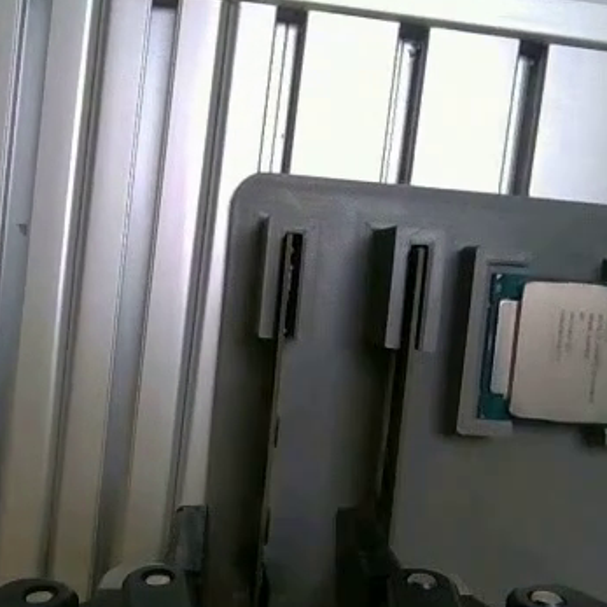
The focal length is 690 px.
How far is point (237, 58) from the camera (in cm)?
22.2
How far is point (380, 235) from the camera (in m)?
0.213
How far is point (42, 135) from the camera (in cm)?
22.1
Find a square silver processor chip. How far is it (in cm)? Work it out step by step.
Position in the image: (578, 329)
Opposite edges: (567, 423), (583, 284)
Size in the image = sqrt((583 - 567)^2 + (423 - 284)^2) = 140 px
Real size ≈ 4.3 cm
Depth = focal length * real size / size in the image = 690 * 4.3 / 140 = 21.2 cm
